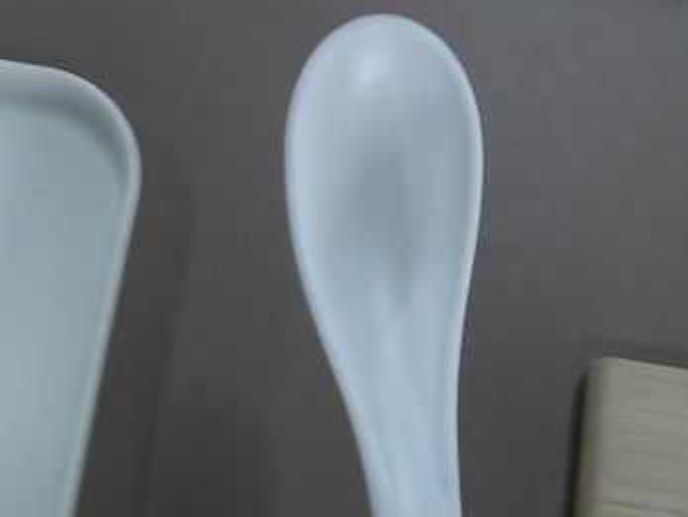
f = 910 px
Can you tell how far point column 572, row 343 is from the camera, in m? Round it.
Somewhere near 0.27 m.
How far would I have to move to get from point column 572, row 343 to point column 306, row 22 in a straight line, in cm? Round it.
~13 cm
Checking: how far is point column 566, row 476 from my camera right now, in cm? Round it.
I'd estimate 26 cm.
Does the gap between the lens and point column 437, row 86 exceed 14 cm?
Yep.
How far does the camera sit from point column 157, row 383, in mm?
265 mm from the camera.
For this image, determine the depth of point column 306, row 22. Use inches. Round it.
Somewhere near 11 in.
